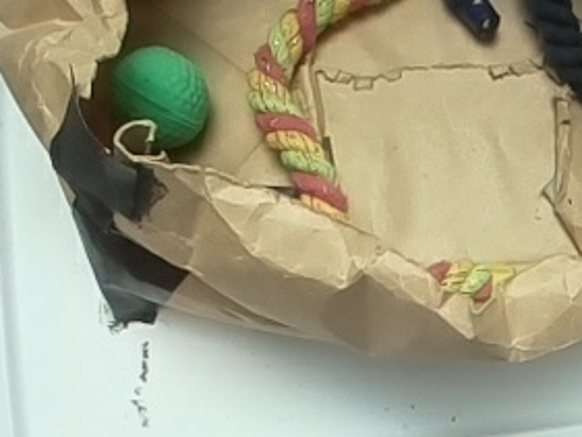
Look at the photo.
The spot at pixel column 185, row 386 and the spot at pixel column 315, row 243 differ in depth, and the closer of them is the spot at pixel column 315, row 243.
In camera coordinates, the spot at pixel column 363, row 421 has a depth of 27.5 centimeters.
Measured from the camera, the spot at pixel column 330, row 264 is 19.1 centimeters away.
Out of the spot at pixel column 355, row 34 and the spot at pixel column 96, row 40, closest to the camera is the spot at pixel column 96, row 40.
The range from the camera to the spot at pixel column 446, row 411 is 27.2 centimeters.
